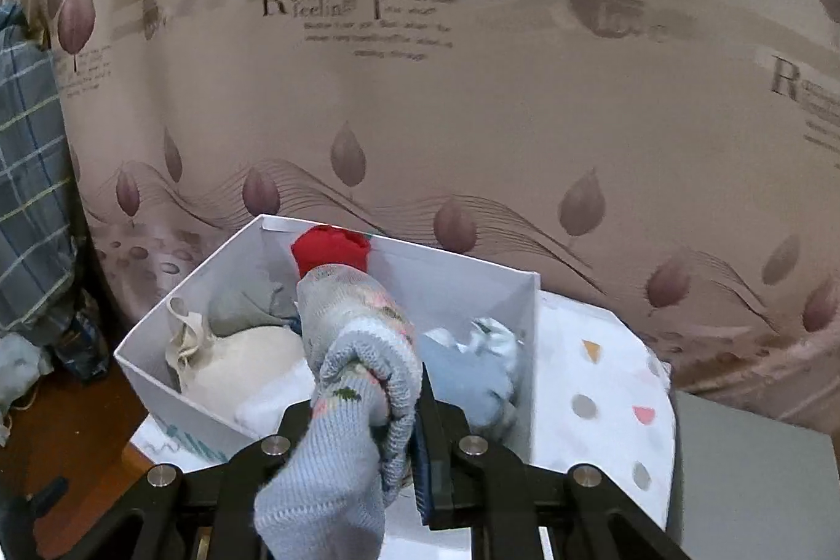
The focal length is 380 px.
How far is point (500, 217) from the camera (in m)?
0.442
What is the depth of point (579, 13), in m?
0.258
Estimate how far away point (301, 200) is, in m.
0.553
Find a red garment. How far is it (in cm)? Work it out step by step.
Pixel: (323, 244)
Edges: (292, 253), (369, 246)
Size in the image = √((369 − 292)² + (253 − 246)²) = 77 px
Physical size ≈ 7.1 cm
Depth = focal length × physical size ÷ size in the image = 380 × 7.1 ÷ 77 = 35.0 cm
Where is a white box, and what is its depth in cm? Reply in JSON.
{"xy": [443, 289], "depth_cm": 37.9}
